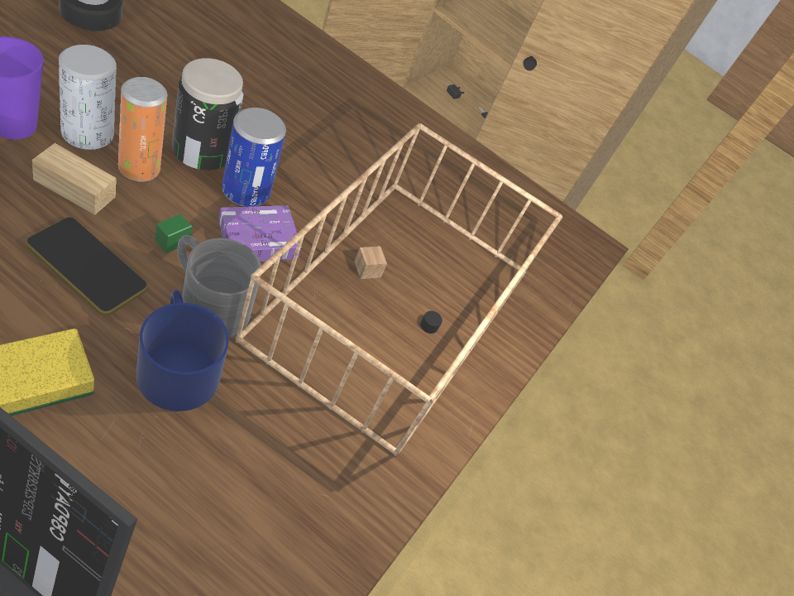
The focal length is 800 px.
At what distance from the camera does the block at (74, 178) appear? 969 mm
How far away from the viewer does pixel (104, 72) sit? 969 mm
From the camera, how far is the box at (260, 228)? 1020 mm
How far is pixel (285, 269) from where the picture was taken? 1026 mm
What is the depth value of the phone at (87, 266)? 930 mm
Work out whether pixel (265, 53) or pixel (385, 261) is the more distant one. pixel (265, 53)
